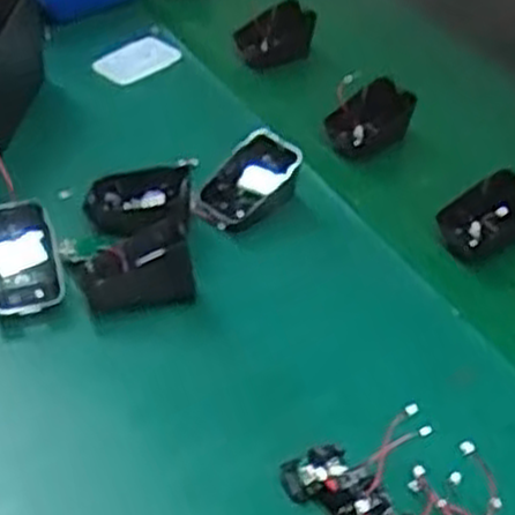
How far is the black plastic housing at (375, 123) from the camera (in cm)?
71.7
